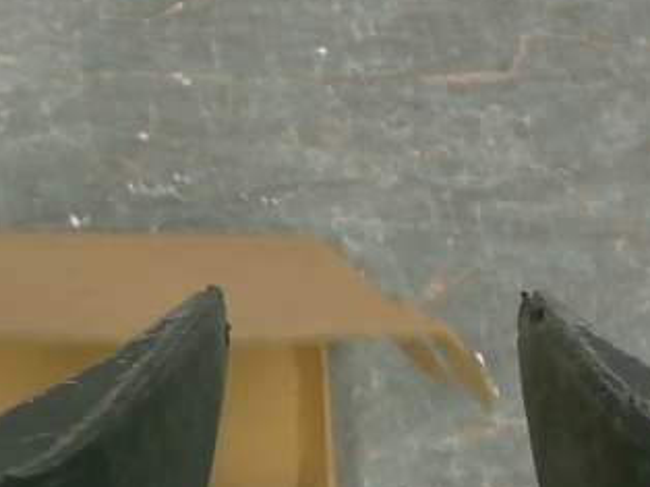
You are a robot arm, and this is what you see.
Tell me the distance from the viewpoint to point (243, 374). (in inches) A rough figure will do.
The camera is 20 inches from point (243, 374).
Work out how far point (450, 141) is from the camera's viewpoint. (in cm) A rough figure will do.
Approximately 61 centimeters.
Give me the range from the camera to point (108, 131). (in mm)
Somewhere near 561 millimeters.
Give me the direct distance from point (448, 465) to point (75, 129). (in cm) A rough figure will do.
Somewhere around 33 centimeters.
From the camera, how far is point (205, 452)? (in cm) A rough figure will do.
It's 13 centimeters away.
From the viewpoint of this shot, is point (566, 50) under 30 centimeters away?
nope
